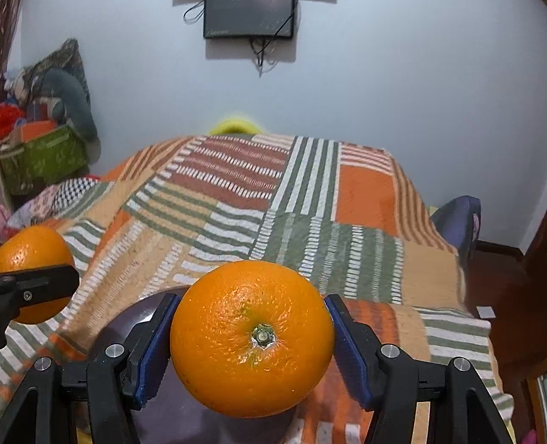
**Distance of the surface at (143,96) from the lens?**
44.1 inches

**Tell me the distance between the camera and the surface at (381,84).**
39.4 inches

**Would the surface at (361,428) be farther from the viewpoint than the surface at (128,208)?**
No

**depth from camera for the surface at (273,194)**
17.2 inches

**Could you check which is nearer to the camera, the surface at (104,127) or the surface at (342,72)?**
The surface at (342,72)

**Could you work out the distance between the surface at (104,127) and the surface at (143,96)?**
13.0 inches

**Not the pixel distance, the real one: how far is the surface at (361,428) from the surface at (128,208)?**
14.9 inches

